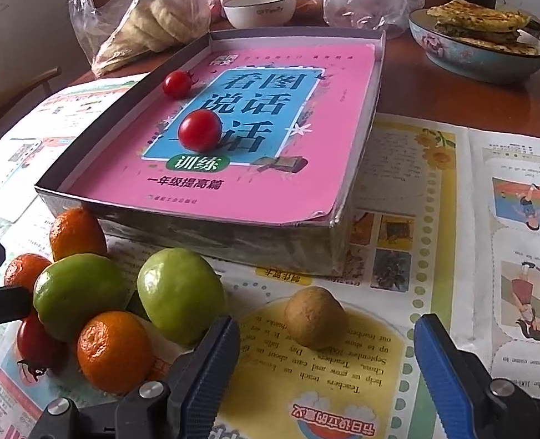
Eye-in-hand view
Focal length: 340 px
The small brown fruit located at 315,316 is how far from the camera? Its depth is about 133 millimeters.
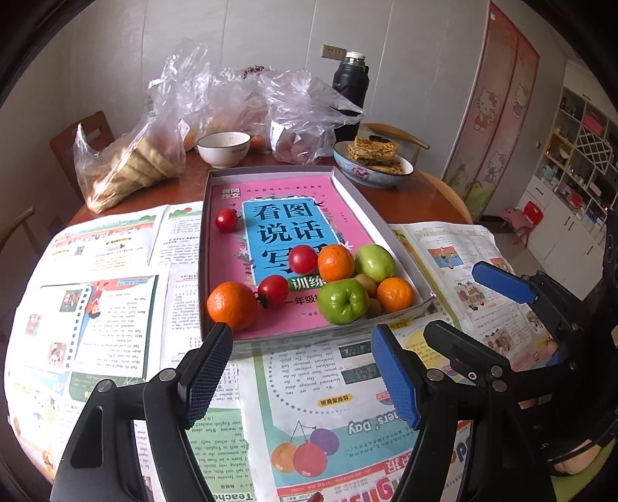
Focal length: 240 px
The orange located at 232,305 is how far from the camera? Its depth is about 178 millimeters.
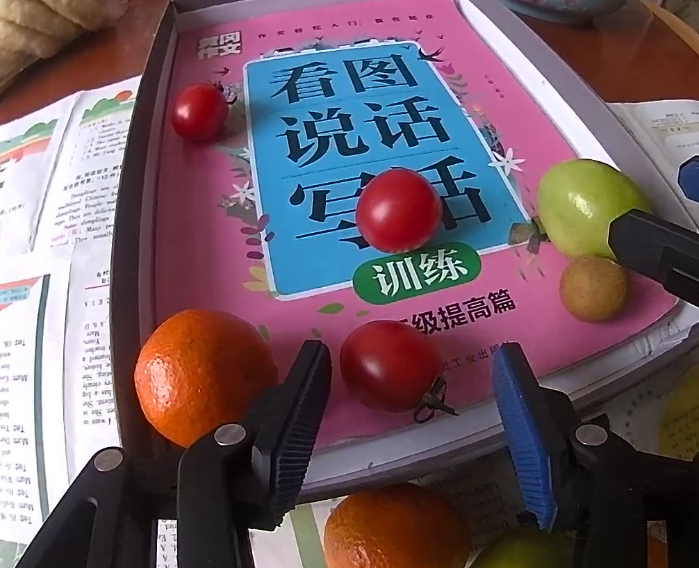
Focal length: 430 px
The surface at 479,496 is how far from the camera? Its depth is about 132 millimeters.
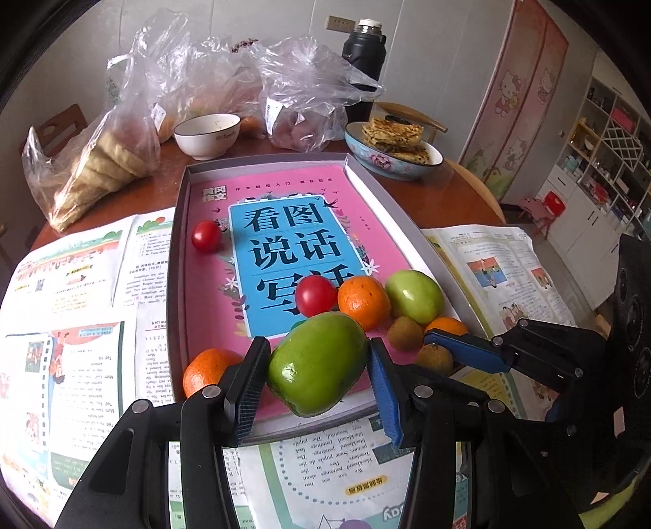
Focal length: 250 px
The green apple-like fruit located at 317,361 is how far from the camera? Its depth is about 92 millimeters.
